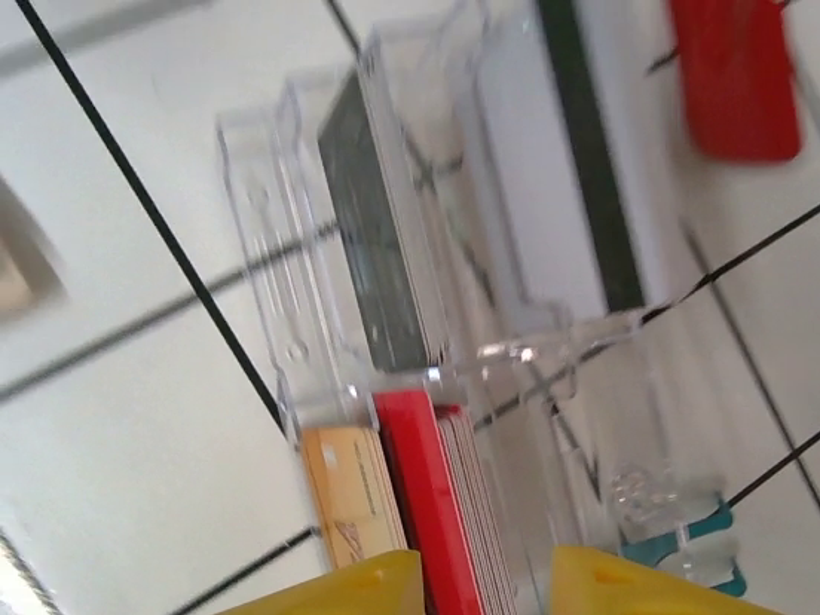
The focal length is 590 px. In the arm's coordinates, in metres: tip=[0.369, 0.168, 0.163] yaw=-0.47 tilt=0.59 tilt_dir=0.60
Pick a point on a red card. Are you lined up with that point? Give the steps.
Red card: pixel (731, 40)
Spot straight below the gripper: (394, 488)
Error right in the picture ≈ 0.164 m
Error up in the picture ≈ 0.189 m
Picture right, in the arm's axes = (cos(yaw), sin(yaw)) = (cos(-0.47), sin(-0.47)) = (0.892, -0.453)
Picture up, in the arm's axes = (-sin(yaw), cos(yaw)) = (0.453, 0.892)
Move = error right × picture right + error up × picture up = 0.164 × (0.892, -0.453) + 0.189 × (0.453, 0.892) = (0.232, 0.094) m
New position = tip + move = (0.369, 0.168) + (0.232, 0.094) = (0.601, 0.262) m
Length of the move = √(0.232² + 0.094²) = 0.250 m
Lined up (within 0.02 m)? 0.250 ≥ 0.02, so no
